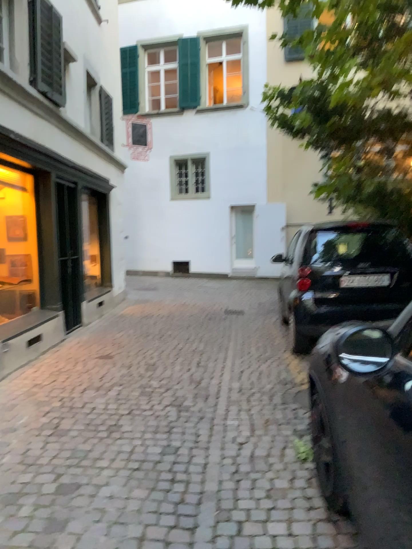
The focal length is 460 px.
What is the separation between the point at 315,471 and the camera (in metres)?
2.53

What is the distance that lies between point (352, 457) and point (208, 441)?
1313 mm

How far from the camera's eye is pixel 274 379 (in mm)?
4207

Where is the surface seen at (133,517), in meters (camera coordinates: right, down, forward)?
(-0.35, 1.20, 2.21)

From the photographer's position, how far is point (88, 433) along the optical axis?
310cm

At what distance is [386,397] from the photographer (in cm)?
138

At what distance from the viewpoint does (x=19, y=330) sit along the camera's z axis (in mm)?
4707

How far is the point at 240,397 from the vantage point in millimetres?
3801

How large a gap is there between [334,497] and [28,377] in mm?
2999

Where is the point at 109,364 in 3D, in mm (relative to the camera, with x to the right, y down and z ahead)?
(-986, 991, 4703)

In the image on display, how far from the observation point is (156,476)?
257 centimetres

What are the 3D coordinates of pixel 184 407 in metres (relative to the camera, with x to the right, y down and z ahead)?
(-0.16, 1.09, 3.57)

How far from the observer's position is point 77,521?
2.17m

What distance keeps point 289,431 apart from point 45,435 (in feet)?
5.42

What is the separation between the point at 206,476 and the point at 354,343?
5.07 ft

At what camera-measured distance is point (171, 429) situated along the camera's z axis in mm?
3174
